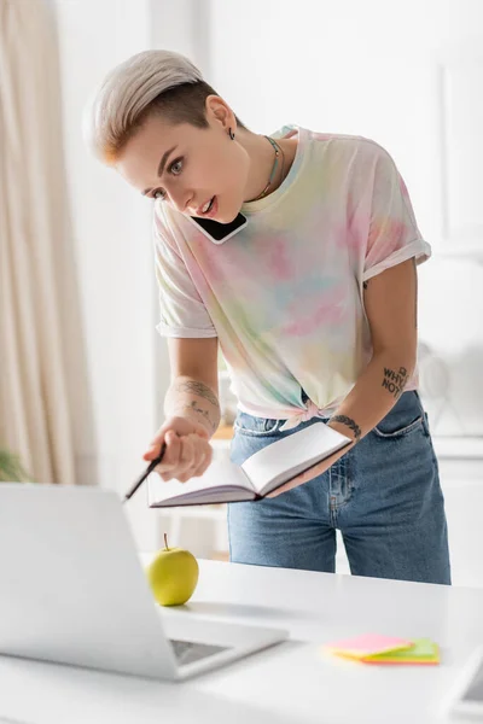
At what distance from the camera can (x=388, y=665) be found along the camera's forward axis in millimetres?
1029

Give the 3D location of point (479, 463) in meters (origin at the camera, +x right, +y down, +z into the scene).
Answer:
(0.73, 0.31, 3.07)

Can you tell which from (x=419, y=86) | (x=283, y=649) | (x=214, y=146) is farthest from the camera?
(x=419, y=86)

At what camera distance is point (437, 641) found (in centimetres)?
111

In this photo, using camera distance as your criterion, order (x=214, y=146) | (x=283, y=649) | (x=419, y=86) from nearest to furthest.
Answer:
(x=283, y=649) < (x=214, y=146) < (x=419, y=86)

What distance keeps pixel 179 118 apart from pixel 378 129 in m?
2.14

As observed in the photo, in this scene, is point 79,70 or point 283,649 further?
point 79,70

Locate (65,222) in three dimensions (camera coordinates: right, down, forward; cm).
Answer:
(-67, -53, 380)

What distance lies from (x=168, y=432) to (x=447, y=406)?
2113mm

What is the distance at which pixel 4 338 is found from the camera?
3527 millimetres

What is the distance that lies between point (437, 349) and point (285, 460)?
2.14 meters

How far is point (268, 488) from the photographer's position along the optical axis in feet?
4.16

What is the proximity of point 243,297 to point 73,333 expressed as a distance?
223cm

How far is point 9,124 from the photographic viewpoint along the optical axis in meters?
3.58

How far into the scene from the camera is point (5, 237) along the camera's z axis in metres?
3.56

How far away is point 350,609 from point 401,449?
47 centimetres

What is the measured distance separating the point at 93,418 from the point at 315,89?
146 cm

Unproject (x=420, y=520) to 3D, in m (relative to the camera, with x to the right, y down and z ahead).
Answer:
(0.30, 0.26, 1.66)

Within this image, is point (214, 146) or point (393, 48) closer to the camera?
point (214, 146)

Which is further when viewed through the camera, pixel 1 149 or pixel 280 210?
pixel 1 149

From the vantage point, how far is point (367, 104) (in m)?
3.46

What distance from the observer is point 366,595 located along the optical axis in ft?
4.32

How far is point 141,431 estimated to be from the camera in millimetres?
3629
